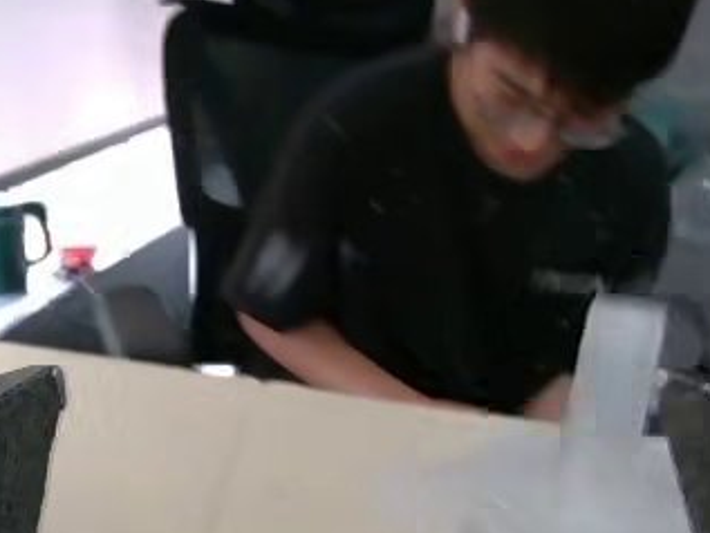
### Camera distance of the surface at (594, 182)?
Looks like 0.919 m.

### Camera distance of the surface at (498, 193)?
Looks like 0.900 m.

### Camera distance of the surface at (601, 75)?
Looks like 0.779 m.

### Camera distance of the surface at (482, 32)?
Looks like 0.800 m.

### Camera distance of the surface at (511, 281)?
Looks like 0.922 m.

